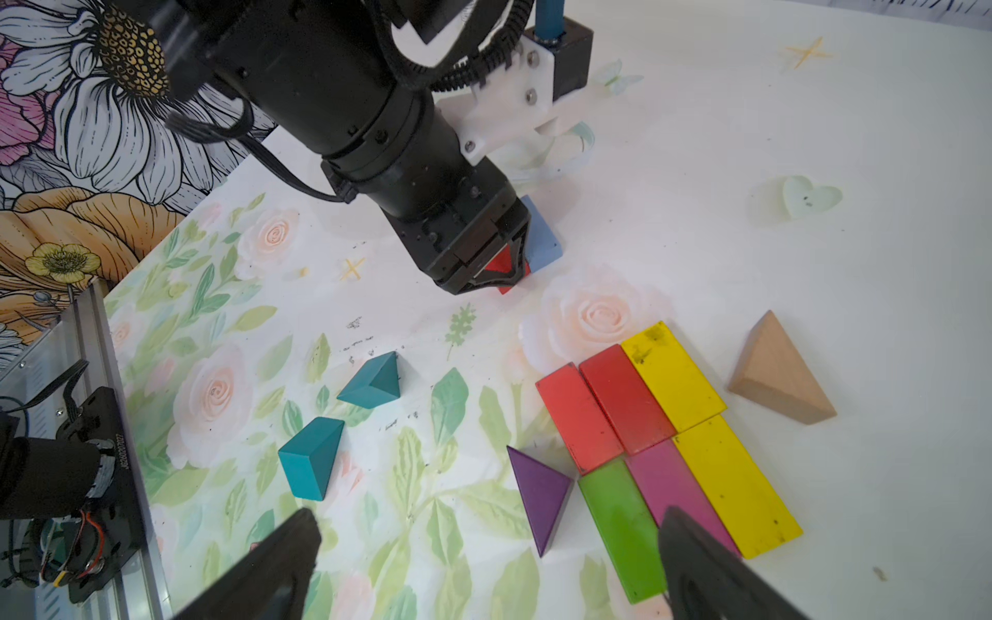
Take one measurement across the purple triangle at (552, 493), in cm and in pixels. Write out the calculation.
Real size ≈ 2.8 cm
Edge pixels: (523, 502), (572, 488)
Size in the image = √((572 − 523)² + (502 − 488)²) = 51 px
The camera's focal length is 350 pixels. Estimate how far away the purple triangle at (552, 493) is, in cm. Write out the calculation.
Depth = focal length × real size / size in the image = 350 × 2.8 / 51 = 19.2 cm
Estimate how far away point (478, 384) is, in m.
0.260
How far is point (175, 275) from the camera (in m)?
0.440
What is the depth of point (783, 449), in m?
0.192
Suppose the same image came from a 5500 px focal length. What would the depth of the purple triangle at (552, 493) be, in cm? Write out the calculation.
Depth = focal length × real size / size in the image = 5500 × 2.8 / 51 = 302.0 cm
